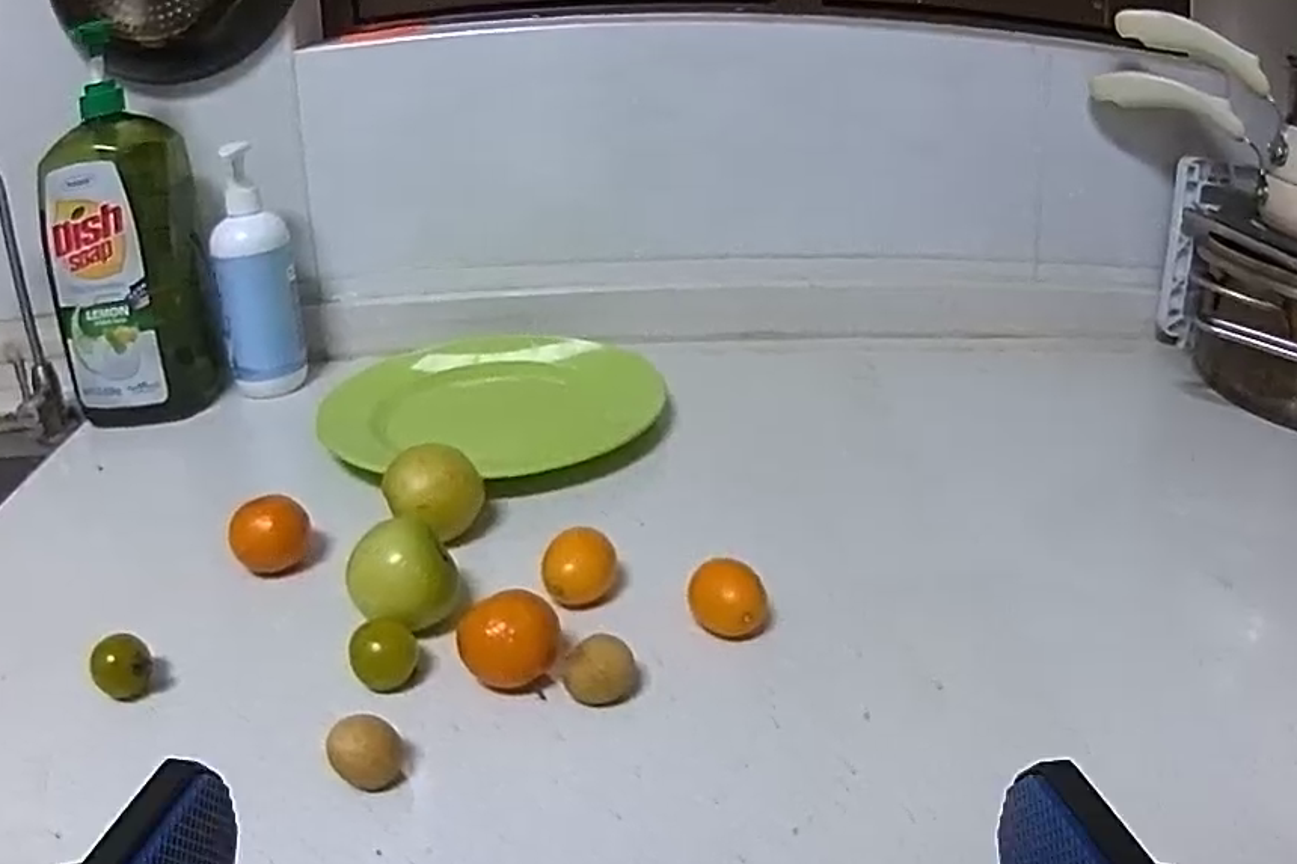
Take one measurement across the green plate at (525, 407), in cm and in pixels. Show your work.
Actual size ≈ 22.3 cm
Edge pixels: (320, 408), (664, 408)
Apparent size = 664 - 320 = 344 px
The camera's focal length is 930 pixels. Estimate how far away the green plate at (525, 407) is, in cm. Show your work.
Distance = focal length * actual size / apparent size = 930 * 22.3 / 344 = 60.3 cm
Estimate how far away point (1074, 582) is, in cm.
41.7
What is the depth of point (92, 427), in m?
0.63
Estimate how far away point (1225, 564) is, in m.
0.42
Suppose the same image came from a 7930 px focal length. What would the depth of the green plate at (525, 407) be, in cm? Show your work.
Distance = focal length * actual size / apparent size = 7930 * 22.3 / 344 = 514.1 cm
